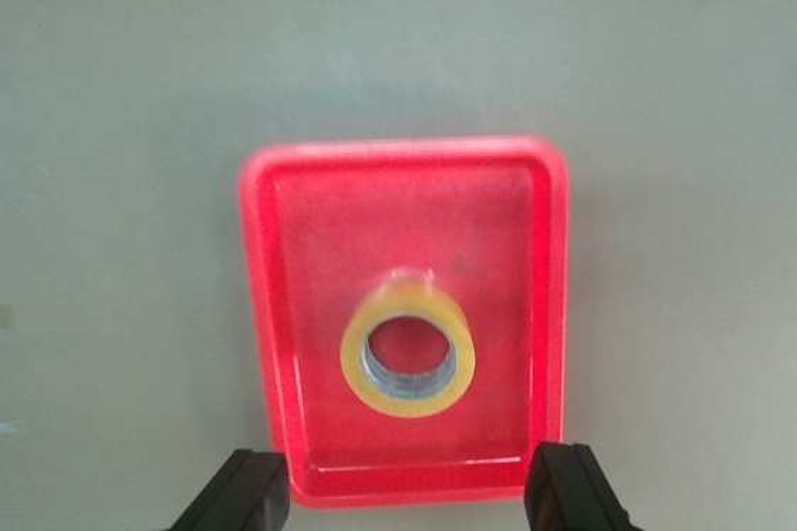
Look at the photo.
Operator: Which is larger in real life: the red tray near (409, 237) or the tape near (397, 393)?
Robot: The red tray.
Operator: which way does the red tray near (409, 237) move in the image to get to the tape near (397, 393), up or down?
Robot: Down.
